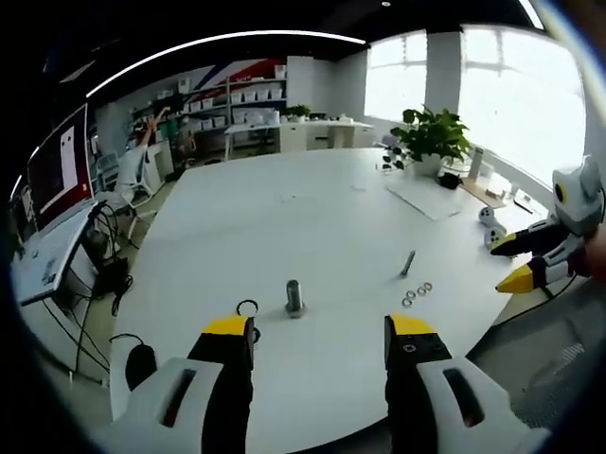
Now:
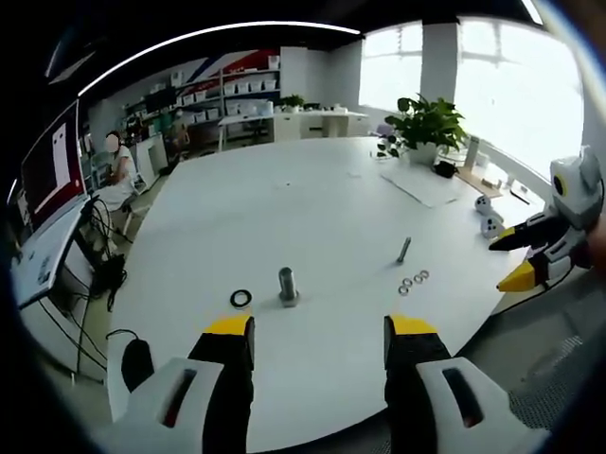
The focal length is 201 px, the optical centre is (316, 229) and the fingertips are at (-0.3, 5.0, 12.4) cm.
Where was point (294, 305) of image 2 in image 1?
[299, 317]
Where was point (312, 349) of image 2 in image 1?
[317, 359]
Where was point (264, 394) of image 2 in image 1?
[268, 401]
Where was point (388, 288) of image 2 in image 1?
[392, 301]
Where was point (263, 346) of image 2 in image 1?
[268, 356]
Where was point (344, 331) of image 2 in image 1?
[348, 342]
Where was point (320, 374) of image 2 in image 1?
[324, 382]
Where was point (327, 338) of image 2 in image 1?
[331, 348]
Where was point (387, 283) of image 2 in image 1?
[391, 295]
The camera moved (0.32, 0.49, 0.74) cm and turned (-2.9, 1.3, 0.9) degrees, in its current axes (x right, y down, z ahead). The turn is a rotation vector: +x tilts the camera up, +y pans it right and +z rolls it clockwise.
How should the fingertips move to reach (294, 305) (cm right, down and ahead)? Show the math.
Match in image 1: (299, 317)
Lens distortion: small
Corrected for the turn = (299, 317) rotated by (2.9, -1.3, -0.9) degrees = (296, 306)
Parallax in x = 296 - 294 = 2 px, too small to triangulate
Depth by eye ≈ 28.2 cm
Right of the camera ≈ -3.3 cm
Down from the camera ≈ 11.4 cm
From the fingertips = (right, down, depth) - fingertips = (-3.3, 11.4, 28.2) - (-0.3, 5.0, 12.4) = (-3.0, 6.4, 15.8) cm
Would the fingertips close on that exact spot? no
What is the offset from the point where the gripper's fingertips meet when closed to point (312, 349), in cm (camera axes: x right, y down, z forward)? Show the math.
Match in image 1: (317, 359)
Lens distortion: too large to triangulate
Depth by eye ≈ 23.0 cm
Right of the camera ≈ -0.4 cm
Down from the camera ≈ 15.8 cm
From the fingertips = (right, down, depth) - fingertips = (-0.4, 15.8, 23.0) - (-0.3, 5.0, 12.4) = (-0.1, 10.8, 10.6) cm
Would the fingertips close on that exact spot? no
